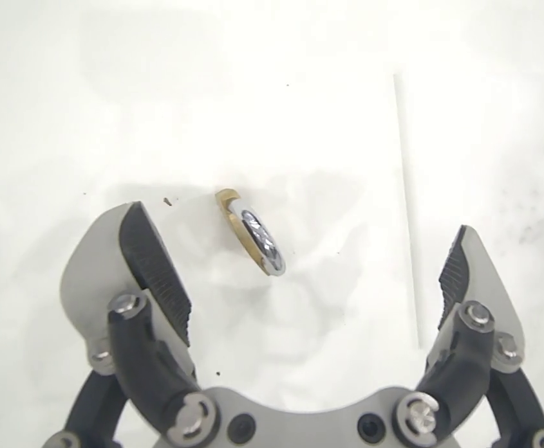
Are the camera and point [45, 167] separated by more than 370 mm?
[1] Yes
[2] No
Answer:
2
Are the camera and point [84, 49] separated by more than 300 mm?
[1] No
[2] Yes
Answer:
1
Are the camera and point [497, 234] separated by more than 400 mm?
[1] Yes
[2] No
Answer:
2
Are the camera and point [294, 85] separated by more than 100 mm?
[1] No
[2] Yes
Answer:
2
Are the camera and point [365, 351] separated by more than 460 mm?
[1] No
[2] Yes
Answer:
1
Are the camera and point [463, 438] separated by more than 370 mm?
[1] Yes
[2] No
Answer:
2
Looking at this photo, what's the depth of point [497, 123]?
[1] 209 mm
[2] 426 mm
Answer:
1
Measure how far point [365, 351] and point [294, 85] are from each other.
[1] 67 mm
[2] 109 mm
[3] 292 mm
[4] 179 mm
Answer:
4
